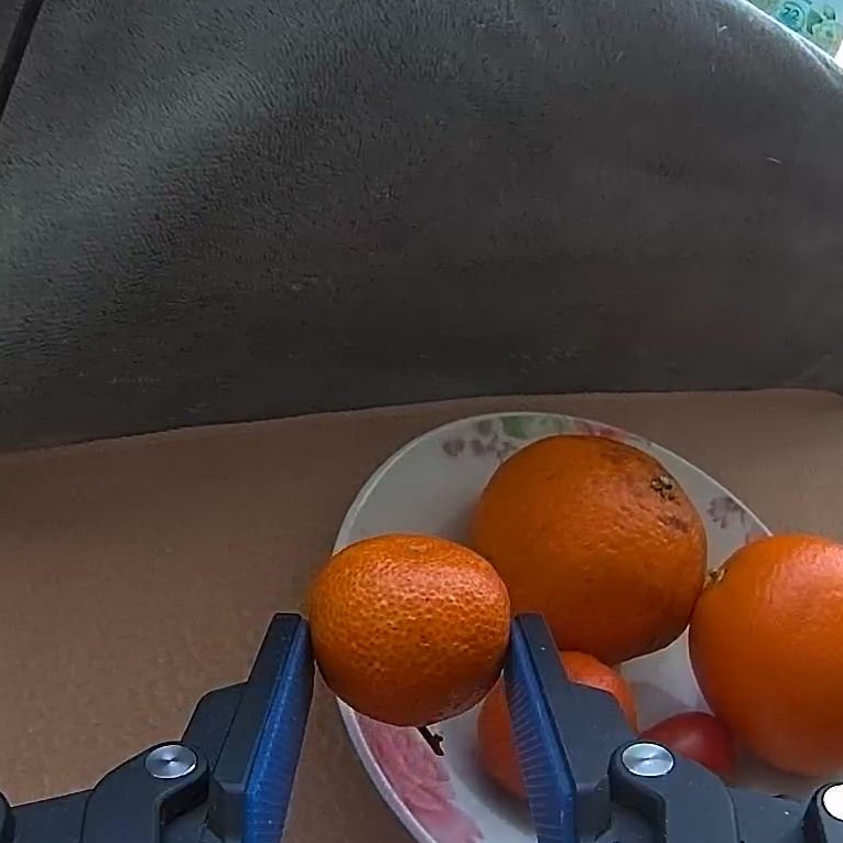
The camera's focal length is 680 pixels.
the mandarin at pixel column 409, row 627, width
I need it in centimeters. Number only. 3.5
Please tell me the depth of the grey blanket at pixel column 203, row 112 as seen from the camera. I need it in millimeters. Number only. 130
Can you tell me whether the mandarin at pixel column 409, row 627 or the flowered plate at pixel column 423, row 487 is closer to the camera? mandarin
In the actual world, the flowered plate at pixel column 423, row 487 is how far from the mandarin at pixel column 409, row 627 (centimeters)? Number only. 10.2
